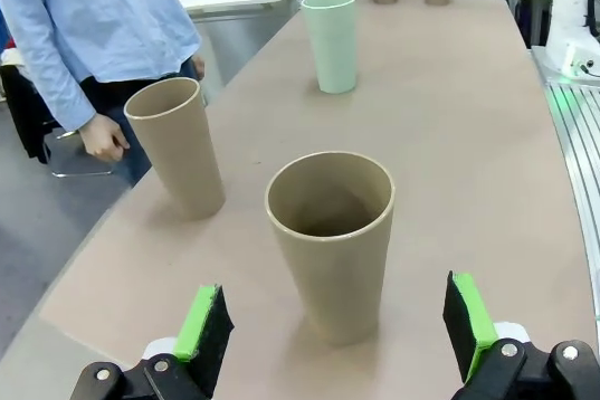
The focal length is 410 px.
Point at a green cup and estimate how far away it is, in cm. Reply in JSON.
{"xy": [330, 11], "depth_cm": 58.7}
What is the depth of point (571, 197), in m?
0.423
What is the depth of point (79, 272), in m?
0.444
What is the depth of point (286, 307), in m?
0.379
